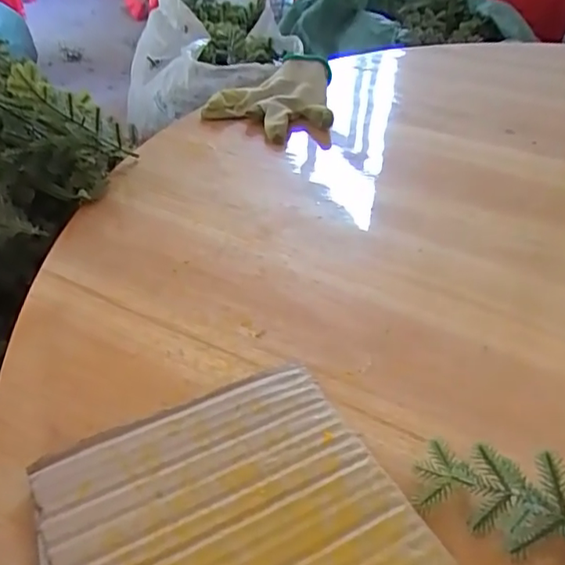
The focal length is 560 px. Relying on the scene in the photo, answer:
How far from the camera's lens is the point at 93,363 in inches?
14.18

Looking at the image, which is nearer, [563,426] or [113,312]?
[563,426]

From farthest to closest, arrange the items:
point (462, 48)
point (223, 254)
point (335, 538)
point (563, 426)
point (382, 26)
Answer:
point (382, 26) > point (462, 48) > point (223, 254) > point (563, 426) > point (335, 538)

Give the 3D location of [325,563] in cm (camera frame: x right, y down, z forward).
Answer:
(2.0, 13.1, 25.9)

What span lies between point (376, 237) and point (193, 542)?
0.293m

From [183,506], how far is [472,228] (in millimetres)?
334

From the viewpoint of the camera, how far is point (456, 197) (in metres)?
0.518

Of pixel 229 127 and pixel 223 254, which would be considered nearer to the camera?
pixel 223 254

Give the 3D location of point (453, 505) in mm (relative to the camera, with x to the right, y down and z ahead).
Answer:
(87, 114, 284)

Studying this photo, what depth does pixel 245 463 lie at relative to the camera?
297 mm

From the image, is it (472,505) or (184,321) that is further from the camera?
(184,321)

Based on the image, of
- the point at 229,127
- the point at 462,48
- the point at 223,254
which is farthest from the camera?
the point at 462,48

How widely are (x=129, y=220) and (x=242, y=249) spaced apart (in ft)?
0.365

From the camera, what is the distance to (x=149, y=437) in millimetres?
306

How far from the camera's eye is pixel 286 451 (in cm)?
30.4

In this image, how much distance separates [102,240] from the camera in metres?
0.462

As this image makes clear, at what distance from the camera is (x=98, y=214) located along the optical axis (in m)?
0.488

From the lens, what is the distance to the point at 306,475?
29.4 centimetres

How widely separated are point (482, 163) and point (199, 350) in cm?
37.6

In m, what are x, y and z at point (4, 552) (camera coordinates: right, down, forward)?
(-0.136, 0.132, 0.269)

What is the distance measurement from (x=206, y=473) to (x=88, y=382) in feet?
0.350

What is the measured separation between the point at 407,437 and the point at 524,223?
10.46 inches

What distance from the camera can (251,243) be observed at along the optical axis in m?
0.457
